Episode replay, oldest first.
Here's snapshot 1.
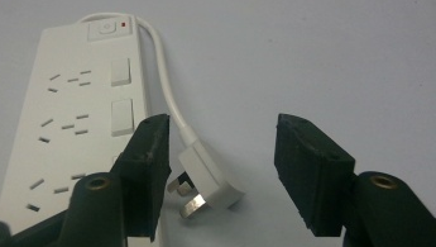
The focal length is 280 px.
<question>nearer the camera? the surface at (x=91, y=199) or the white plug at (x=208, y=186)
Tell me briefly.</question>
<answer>The surface at (x=91, y=199), I think.</answer>
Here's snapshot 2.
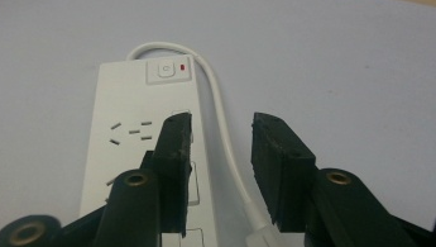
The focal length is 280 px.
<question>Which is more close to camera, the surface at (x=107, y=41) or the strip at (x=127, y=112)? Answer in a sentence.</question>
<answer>I'd say the strip at (x=127, y=112).</answer>
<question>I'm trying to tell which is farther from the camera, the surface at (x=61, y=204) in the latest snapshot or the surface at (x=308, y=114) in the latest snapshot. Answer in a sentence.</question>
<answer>The surface at (x=308, y=114) in the latest snapshot is the farther one.</answer>
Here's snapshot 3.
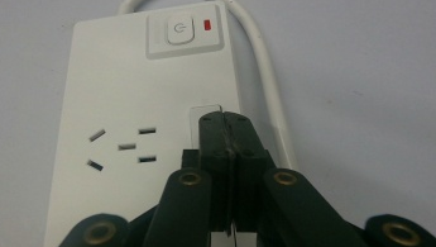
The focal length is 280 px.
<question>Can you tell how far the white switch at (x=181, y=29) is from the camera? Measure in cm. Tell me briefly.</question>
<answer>Looks like 13.4 cm.</answer>
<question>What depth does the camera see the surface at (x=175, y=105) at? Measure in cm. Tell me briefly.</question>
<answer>Close to 12.2 cm.</answer>
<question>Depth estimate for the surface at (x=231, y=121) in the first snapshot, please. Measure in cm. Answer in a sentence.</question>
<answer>I'd estimate 20.7 cm.</answer>
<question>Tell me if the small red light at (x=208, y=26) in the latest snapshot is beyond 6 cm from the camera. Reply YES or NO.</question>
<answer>YES</answer>
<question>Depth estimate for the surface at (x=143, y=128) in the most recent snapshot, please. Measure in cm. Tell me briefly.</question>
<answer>Estimated at 11.9 cm.</answer>
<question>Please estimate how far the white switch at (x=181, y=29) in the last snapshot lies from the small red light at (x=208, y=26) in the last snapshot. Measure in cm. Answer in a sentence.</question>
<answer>They're about 1.4 cm apart.</answer>
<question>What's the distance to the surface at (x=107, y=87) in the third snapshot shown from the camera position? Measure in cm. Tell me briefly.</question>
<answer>Approximately 12.8 cm.</answer>
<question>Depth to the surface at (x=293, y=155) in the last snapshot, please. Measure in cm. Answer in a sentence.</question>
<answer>Its depth is about 11.7 cm.</answer>
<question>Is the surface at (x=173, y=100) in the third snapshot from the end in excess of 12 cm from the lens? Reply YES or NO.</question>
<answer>YES</answer>
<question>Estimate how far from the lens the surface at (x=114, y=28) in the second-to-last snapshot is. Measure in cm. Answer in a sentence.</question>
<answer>I'd say 30.2 cm.</answer>
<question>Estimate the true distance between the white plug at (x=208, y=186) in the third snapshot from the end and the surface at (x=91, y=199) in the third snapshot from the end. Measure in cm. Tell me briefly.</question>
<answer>Close to 8.5 cm.</answer>
